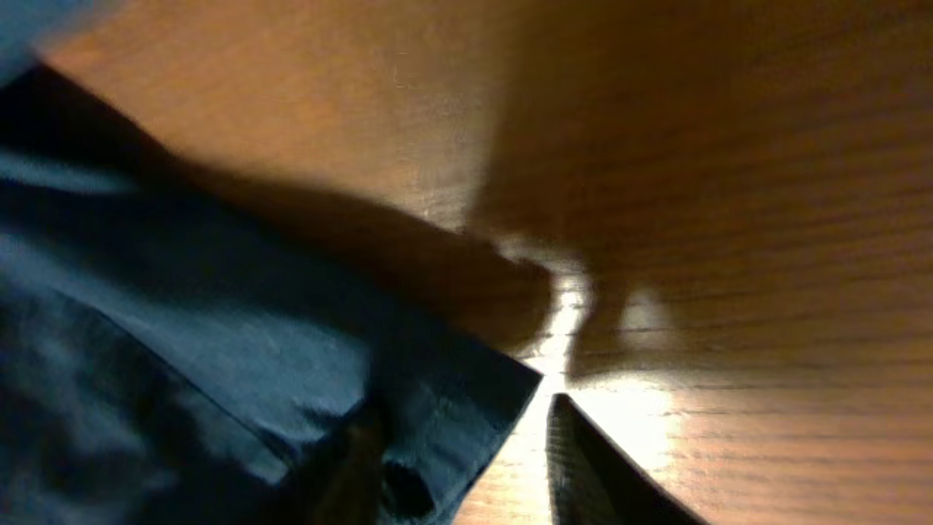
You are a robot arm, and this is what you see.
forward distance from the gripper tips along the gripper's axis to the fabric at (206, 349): 1.1 inches
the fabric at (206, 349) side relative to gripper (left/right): Left
